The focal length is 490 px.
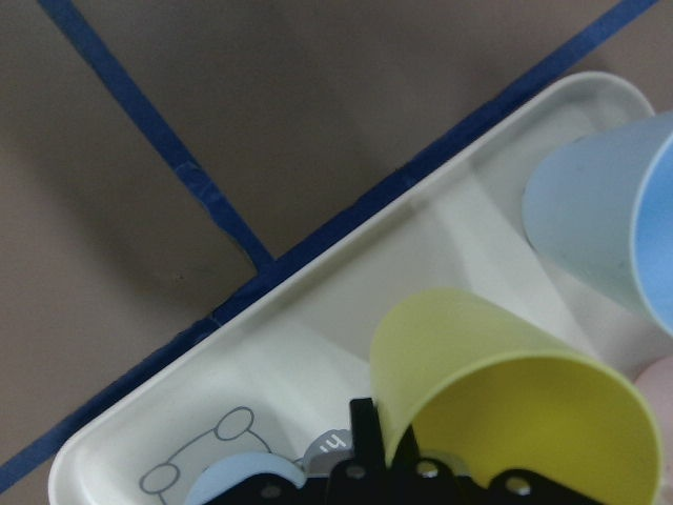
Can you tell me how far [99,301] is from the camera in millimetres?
200

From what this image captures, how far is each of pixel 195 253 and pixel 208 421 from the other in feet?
0.243

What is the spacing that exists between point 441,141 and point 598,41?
0.083m

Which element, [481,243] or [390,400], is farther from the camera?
[481,243]

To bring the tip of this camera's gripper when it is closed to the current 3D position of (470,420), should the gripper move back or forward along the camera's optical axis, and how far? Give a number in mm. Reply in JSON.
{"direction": "forward", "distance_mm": 42}

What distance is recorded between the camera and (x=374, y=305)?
0.705 feet

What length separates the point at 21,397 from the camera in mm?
201

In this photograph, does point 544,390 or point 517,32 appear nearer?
point 544,390

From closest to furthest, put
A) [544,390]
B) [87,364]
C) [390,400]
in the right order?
[390,400] < [544,390] < [87,364]

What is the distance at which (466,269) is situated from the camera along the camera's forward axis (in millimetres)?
217

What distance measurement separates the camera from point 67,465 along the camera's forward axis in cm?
20.2

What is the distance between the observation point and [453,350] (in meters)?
0.143

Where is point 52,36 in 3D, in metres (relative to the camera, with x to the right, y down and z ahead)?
(-0.107, -0.081, 0.181)

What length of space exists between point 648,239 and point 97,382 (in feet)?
0.774

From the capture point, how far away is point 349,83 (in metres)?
0.200

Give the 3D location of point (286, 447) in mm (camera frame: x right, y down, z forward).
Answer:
(-24, 87, 220)

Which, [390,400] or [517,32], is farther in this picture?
[517,32]

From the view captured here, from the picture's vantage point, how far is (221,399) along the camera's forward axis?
212 mm

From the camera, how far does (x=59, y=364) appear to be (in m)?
0.201

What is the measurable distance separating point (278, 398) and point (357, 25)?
16.1cm

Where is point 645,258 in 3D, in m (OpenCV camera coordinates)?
(0.123, 0.002, 0.195)

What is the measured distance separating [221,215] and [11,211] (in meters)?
0.080

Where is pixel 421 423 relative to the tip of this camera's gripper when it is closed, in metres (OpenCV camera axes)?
(0.021, 0.012, 0.040)

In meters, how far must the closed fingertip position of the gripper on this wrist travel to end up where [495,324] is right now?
0.052

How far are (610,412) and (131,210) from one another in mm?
187

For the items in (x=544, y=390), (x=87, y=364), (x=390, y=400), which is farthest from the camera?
(x=87, y=364)

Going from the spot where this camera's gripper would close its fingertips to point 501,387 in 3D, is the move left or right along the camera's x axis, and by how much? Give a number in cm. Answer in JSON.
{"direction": "right", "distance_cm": 5.4}
